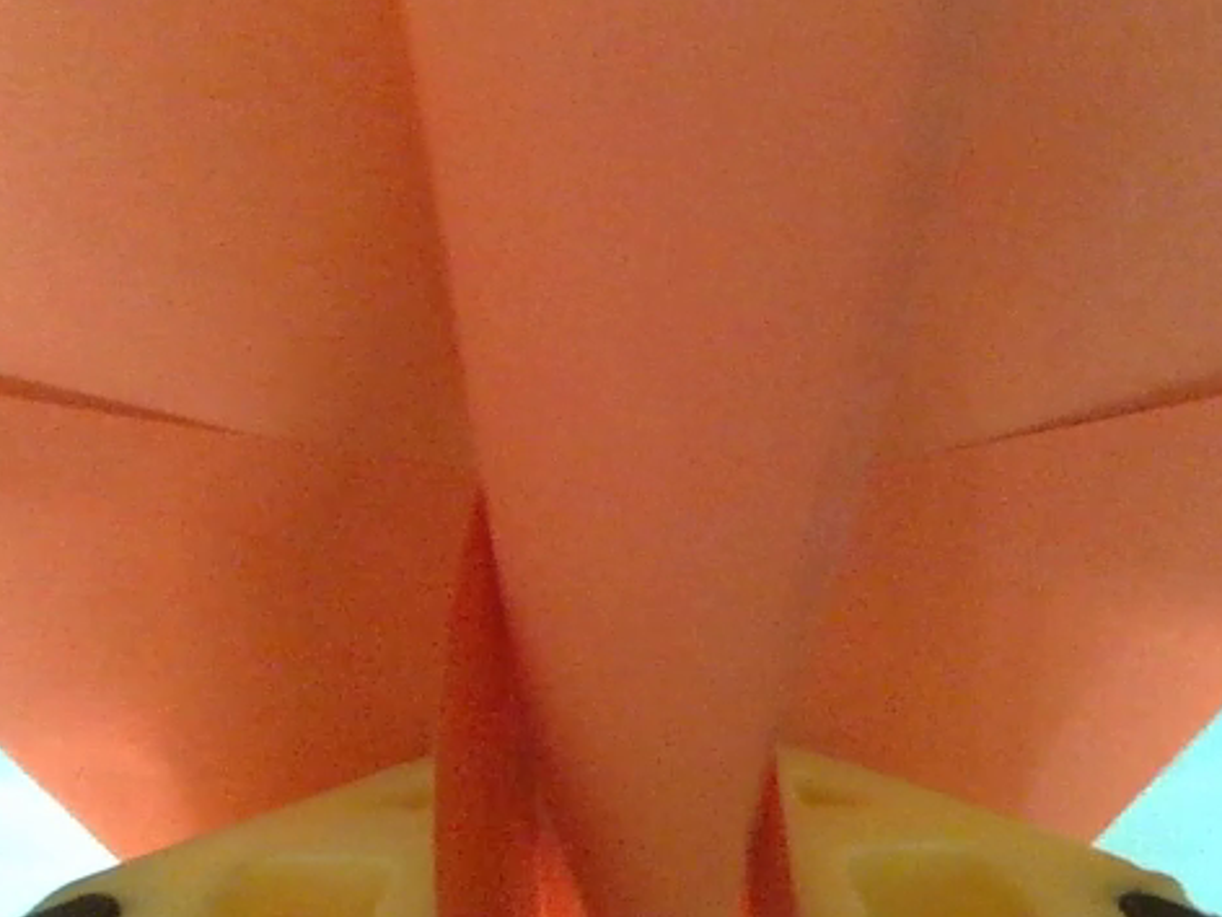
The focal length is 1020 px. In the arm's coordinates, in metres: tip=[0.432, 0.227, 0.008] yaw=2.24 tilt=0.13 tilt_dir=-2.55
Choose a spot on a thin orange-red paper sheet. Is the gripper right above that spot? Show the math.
Thin orange-red paper sheet: pixel (985, 237)
Where the gripper would land: (620, 789)
Gap right in the image: about 0.024 m
Gap up in the image: about 0.053 m
Image right, in the arm's axes = (cos(yaw), sin(yaw)) = (cos(2.24), sin(2.24)) = (-0.620, 0.784)
Image up, in the arm's axes = (-sin(yaw), cos(yaw)) = (-0.784, -0.620)
Move = gap right * image right + gap up * image up = 0.024 * (-0.620, 0.784) + 0.053 * (-0.784, -0.620) = (-0.056, -0.014) m
New position = tip + move = (0.432, 0.227) + (-0.056, -0.014) = (0.376, 0.213) m
Distance to move = sqrt((-0.056)^2 + (-0.014)^2) = 0.058 m
Lined up (within 0.02 m)? 0.058 >= 0.02, so no
